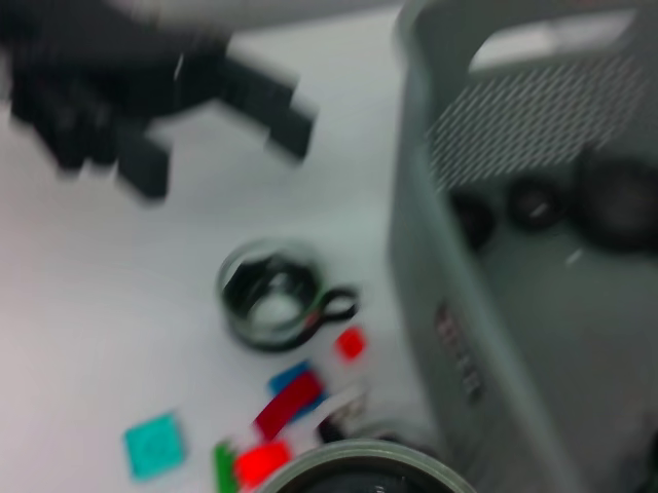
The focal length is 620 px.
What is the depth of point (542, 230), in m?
0.494
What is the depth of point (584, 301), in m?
0.458
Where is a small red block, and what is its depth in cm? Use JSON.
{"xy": [351, 343], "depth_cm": 43.7}
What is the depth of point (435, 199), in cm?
32.7
